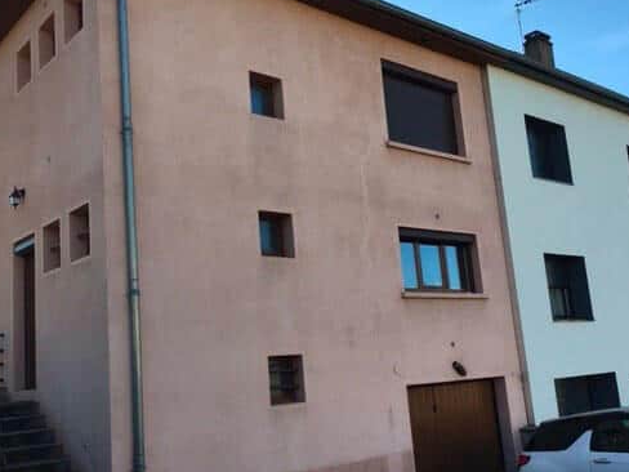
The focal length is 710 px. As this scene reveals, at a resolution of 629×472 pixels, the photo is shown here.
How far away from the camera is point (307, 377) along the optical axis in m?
9.65

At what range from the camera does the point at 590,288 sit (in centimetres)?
1497

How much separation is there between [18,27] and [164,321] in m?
5.95

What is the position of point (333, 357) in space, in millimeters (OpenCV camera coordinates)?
(263, 1726, 10048)

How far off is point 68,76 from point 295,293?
4.24 metres

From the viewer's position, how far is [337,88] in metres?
11.3

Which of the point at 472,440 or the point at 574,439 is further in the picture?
the point at 472,440

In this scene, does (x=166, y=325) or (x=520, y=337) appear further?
(x=520, y=337)

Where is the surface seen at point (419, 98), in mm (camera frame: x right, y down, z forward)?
(1907, -2498, 13084)

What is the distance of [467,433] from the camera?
12.0 meters

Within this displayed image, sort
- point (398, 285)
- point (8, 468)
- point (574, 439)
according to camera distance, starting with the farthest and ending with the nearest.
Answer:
point (398, 285) → point (574, 439) → point (8, 468)

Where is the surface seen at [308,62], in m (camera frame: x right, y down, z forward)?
(-0.09, -2.67, 10.99)

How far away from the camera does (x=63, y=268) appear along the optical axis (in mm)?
8992

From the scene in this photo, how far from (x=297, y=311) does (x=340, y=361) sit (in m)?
1.04

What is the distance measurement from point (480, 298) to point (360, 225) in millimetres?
2977

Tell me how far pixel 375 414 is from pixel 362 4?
6417 mm

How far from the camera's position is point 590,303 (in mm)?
14838

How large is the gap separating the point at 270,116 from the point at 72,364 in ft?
14.7

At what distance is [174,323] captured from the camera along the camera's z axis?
27.7 feet

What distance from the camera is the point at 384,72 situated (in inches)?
495

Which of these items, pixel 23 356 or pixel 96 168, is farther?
pixel 23 356

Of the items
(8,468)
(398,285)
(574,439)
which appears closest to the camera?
(8,468)

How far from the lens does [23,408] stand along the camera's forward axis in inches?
366
